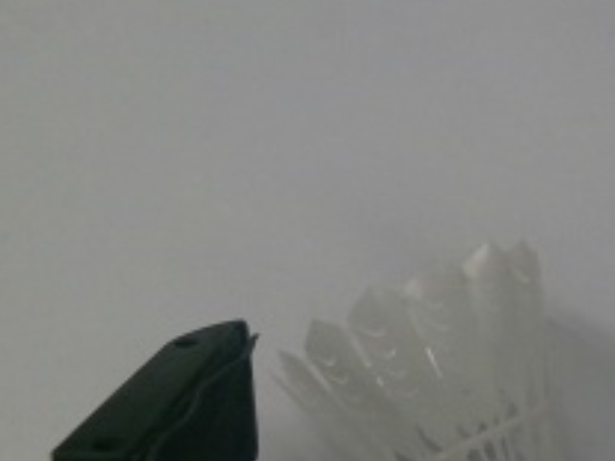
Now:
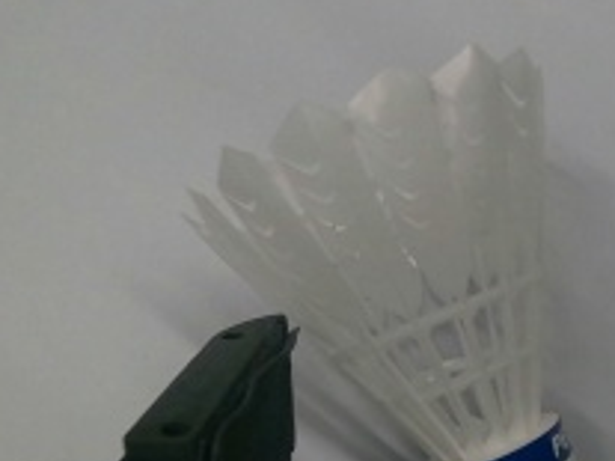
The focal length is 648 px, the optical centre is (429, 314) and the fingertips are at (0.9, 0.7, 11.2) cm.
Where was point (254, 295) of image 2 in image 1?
[325, 449]
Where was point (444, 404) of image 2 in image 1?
out of view
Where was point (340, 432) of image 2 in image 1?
out of view
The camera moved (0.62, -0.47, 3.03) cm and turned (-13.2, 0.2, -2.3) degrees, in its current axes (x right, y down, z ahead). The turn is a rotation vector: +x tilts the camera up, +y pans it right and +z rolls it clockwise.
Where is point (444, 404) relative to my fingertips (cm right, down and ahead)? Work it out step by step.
Match in image 1: out of view, so can't triangulate
Estimated depth ≈ 10.1 cm
Right of the camera = (x - centre x) · depth / focal length = (444 - 429) · 10.1 / 648 = 0.2 cm
Down from the camera = (y - centre y) · depth / focal length = (404 - 314) · 10.1 / 648 = 1.4 cm
From the fingertips = (right, down, depth) - fingertips = (0.2, 1.4, 10.1) - (0.9, 0.7, 11.2) = (-0.7, 0.7, -1.1) cm
Between the fingers? yes
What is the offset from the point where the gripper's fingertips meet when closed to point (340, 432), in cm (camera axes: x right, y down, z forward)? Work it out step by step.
Match in image 1: out of view, so can't triangulate
Estimated depth ≈ 13.0 cm
Right of the camera = (x - centre x) · depth / focal length = (340 - 429) · 13.0 / 648 = -1.8 cm
Down from the camera = (y - centre y) · depth / focal length = (432 - 314) · 13.0 / 648 = 2.4 cm
From the fingertips = (right, down, depth) - fingertips = (-1.8, 2.4, 13.0) - (0.9, 0.7, 11.2) = (-2.7, 1.7, 1.8) cm
Between the fingers? no
